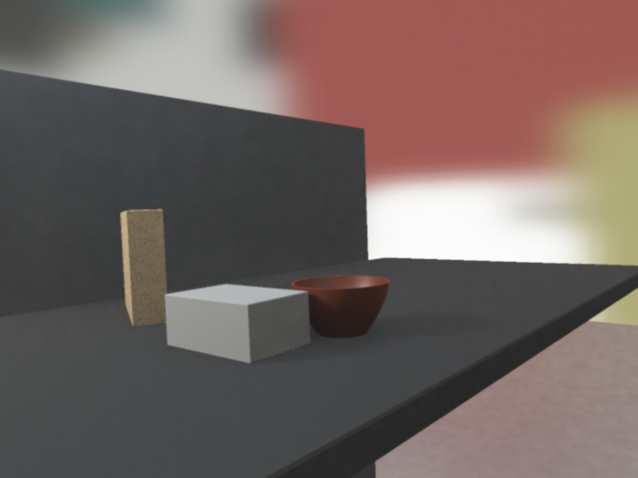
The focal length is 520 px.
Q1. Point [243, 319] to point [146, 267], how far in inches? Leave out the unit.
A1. 9.6

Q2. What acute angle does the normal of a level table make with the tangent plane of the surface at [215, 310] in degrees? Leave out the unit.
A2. 0

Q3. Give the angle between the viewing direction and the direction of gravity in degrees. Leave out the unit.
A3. 87

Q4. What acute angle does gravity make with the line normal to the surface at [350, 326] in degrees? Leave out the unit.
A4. 58

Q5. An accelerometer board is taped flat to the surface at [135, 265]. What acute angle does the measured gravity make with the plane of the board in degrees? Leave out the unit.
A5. 0

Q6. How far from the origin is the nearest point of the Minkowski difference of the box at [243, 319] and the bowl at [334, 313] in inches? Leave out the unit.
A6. 0.2

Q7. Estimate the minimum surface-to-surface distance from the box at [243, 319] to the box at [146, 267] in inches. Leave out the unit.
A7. 4.0

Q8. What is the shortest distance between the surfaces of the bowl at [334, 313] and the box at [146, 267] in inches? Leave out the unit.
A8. 7.3

